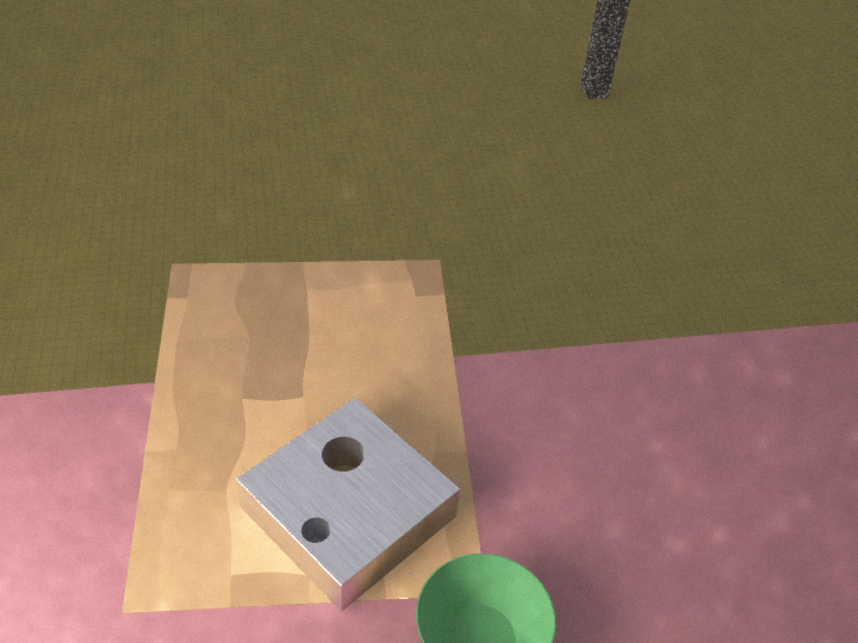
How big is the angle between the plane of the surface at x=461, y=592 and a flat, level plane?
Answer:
54 deg
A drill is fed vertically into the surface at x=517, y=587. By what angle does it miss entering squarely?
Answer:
56 deg
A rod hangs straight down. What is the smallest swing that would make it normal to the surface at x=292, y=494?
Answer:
0 deg
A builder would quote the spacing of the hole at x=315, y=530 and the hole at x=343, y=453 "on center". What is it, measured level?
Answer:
7.8 centimeters
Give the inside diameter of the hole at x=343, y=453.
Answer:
3.7 centimeters
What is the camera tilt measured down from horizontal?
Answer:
46 deg
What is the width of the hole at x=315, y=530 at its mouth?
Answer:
2.4 centimeters
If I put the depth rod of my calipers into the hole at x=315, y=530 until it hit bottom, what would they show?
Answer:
2.5 centimeters
